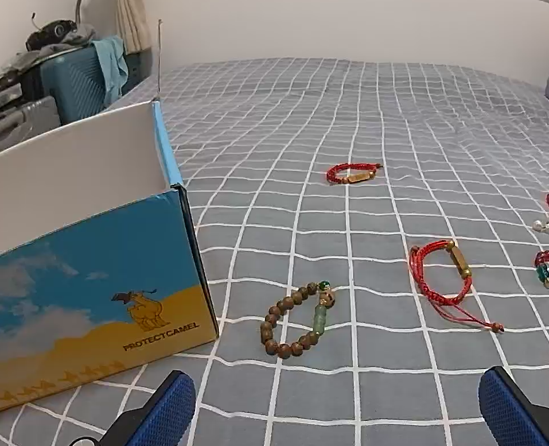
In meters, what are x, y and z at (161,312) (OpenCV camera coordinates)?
(-0.071, 0.052, 0.204)

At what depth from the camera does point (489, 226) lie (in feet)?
1.029

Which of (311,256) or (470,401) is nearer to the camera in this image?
(470,401)

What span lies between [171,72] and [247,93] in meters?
0.467

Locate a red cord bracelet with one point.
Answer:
[440,275]

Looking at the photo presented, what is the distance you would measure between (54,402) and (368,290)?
0.251 metres

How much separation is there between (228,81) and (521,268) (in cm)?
102.1

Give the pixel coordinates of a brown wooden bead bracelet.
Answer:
[297,322]

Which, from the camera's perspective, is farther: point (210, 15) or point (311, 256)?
point (210, 15)

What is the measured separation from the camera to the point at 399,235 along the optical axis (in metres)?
0.308

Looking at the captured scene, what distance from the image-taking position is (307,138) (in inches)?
23.47

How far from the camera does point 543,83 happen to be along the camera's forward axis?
986 millimetres

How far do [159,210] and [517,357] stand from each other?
23.6 centimetres

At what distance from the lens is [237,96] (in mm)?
970

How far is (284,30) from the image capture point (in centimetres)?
116.5

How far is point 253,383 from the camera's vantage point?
198 millimetres

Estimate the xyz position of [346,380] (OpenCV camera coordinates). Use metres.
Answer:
(0.041, 0.092, 0.190)

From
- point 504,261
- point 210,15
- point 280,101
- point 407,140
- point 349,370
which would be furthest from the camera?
point 210,15

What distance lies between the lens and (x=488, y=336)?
19.9 centimetres
